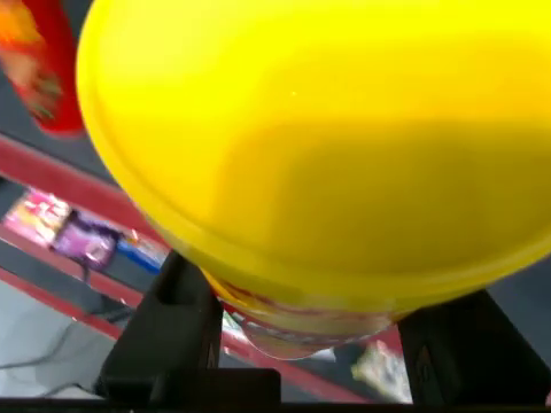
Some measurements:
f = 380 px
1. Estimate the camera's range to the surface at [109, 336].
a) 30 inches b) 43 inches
b)
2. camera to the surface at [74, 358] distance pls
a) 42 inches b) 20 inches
a)
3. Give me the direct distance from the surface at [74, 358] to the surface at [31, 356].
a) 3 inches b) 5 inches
b)
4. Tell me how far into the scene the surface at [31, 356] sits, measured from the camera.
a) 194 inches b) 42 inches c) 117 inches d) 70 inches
b)
